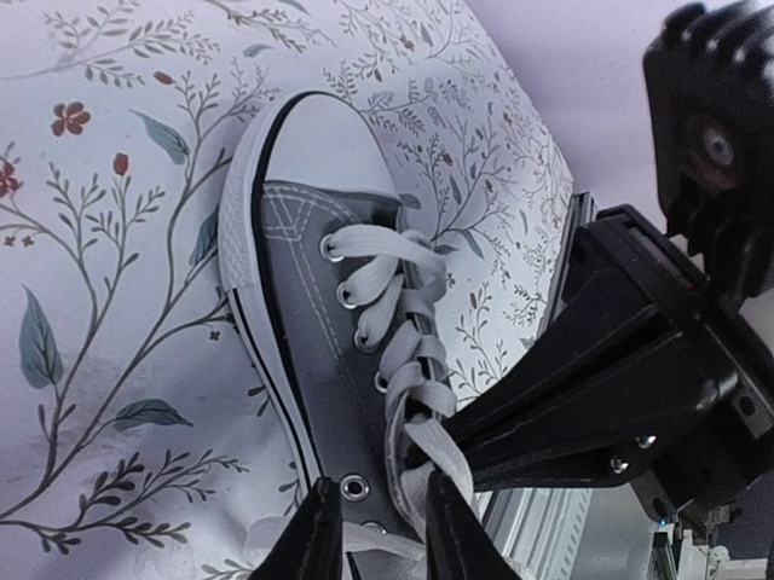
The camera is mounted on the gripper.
gripper advance to level with the sneaker located at x=296, y=303:
0.050 m.
the sneaker located at x=296, y=303 left/right of gripper:
Left.
Up or down in image to aim the fingers at the sneaker located at x=296, y=303:
Up.
